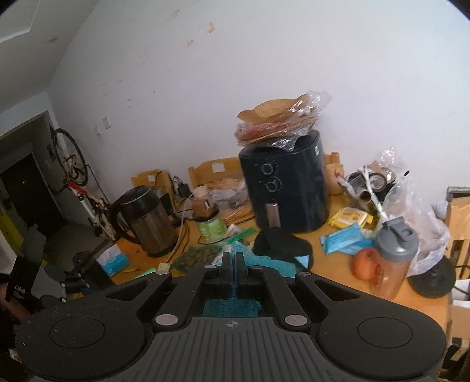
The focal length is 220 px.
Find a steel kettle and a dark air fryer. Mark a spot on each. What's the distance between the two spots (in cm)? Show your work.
Steel kettle: pixel (139, 206), depth ≈ 70.0 cm
Dark air fryer: pixel (286, 183), depth ≈ 57.5 cm
Gap in the image plane ≈ 46.1 cm
Depth gap = 70.0 - 57.5 = 12.5 cm
Straight-line distance = sqrt(gap in the image plane^2 + depth gap^2) = sqrt(46.1^2 + 12.5^2) = 47.8 cm
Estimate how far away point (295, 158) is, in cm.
53.5
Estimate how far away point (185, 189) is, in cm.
108.8
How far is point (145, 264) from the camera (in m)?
0.768
